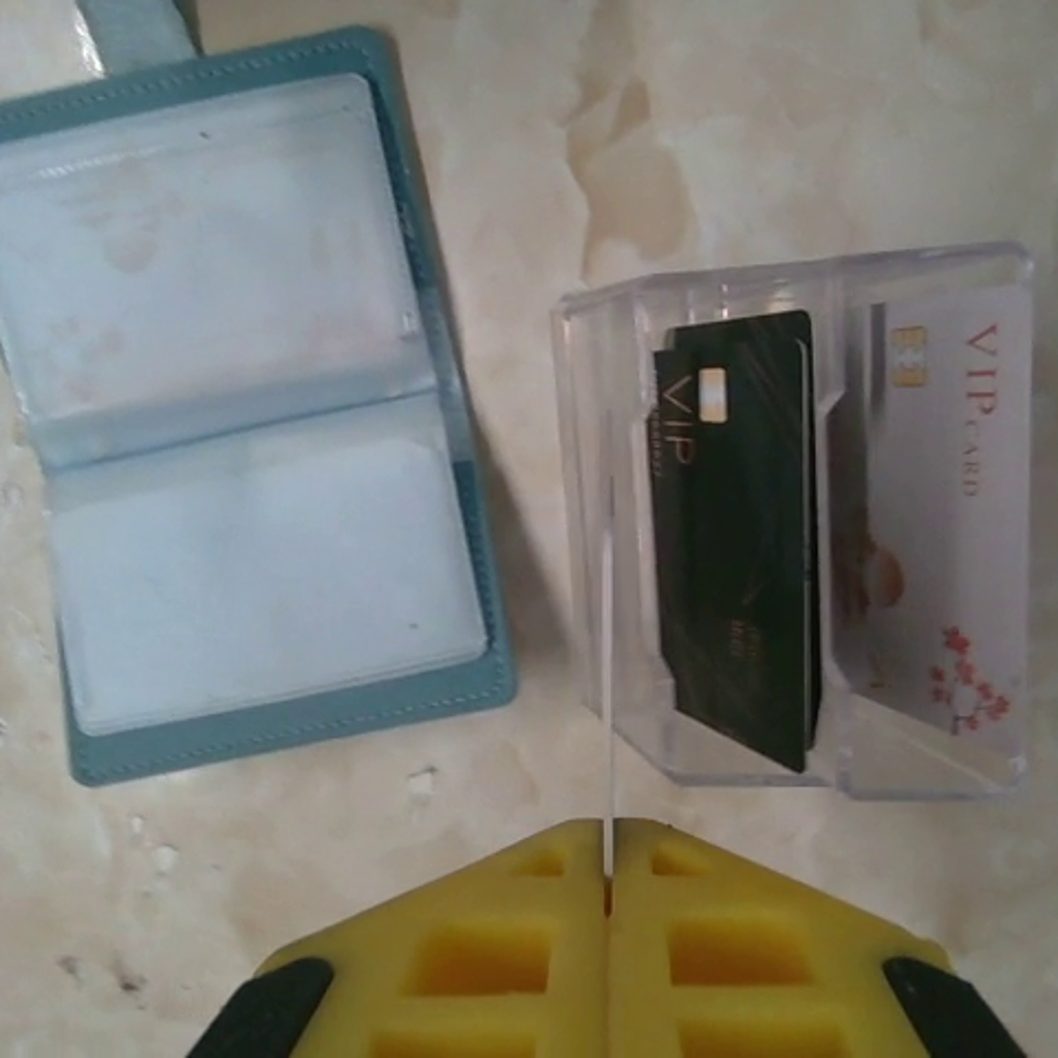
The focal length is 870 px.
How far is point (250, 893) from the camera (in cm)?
23.3
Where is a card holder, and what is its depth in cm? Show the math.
Location: (201, 241)
Opposite edges: (156, 68), (302, 741)
Size in pixels = √((302 − 156)² + (741 − 68)²) = 689 px
True size ≈ 15.4 cm
Depth = focal length × true size / size in pixels = 870 × 15.4 / 689 = 19.4 cm
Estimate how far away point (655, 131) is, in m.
0.200
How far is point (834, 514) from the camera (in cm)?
19.4
